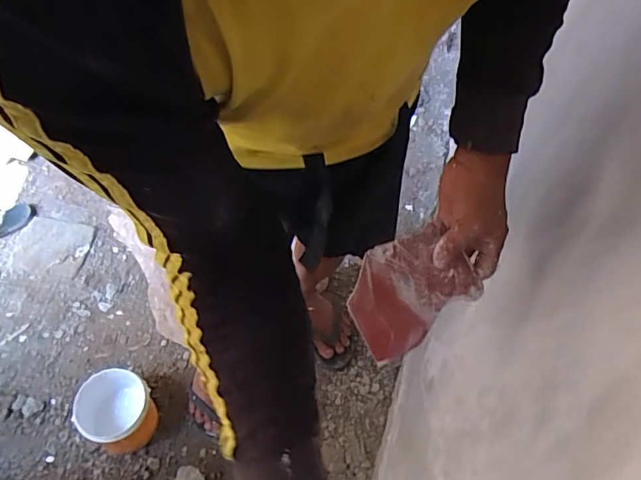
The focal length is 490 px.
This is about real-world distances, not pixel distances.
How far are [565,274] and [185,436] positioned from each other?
0.976m

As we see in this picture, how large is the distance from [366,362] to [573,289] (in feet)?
2.784

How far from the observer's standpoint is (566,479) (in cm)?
39.1

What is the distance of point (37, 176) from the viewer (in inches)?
58.53

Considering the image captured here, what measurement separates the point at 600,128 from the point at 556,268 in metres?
0.157

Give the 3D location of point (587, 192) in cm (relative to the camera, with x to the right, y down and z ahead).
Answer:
(27.3, -4.8, 51.9)

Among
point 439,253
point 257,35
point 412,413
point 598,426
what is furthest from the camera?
point 412,413

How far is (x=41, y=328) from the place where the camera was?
4.094 feet

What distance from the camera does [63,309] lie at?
127.9 cm

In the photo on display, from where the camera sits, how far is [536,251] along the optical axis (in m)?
0.607

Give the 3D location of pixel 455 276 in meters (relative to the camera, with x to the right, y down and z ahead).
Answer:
(0.150, 0.041, 0.555)

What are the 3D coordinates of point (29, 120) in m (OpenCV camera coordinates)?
(-0.130, -0.053, 0.214)

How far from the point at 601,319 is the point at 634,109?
212mm

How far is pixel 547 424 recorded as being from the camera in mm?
445

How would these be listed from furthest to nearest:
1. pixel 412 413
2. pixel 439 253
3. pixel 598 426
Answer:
pixel 412 413, pixel 439 253, pixel 598 426

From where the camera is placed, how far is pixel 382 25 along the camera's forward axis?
0.293m

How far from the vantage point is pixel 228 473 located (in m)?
1.155

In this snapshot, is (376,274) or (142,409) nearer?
(376,274)

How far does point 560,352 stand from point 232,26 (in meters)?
0.410

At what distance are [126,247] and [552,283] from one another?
117.7cm

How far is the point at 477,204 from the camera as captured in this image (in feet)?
1.677

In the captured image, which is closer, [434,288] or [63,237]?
[434,288]

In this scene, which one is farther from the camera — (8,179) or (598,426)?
(8,179)
